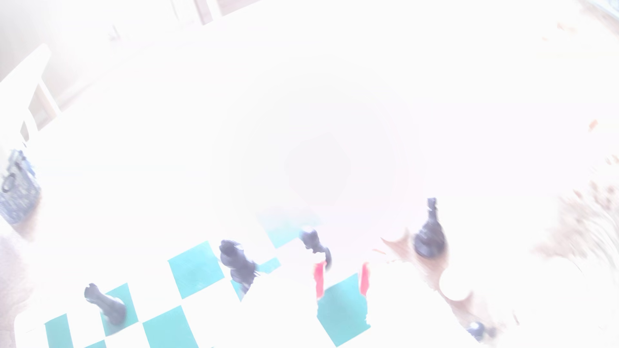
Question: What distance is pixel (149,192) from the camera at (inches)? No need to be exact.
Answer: 12in.

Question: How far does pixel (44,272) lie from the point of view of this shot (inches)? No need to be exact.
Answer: 10in.

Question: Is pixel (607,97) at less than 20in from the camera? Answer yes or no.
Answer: Yes.

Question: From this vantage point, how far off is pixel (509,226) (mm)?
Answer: 246mm.

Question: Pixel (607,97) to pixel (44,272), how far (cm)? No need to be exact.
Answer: 60cm.

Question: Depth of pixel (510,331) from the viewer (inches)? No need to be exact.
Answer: 8in.

